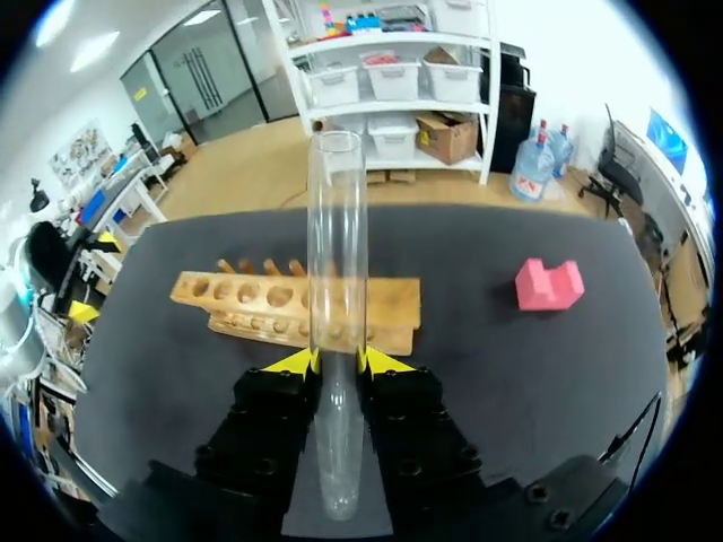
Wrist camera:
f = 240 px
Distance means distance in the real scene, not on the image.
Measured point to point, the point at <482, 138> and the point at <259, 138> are 8 feet apart.
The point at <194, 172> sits 8 feet from the camera.
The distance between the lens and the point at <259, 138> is 9 feet.
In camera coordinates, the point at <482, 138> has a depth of 4 feet.
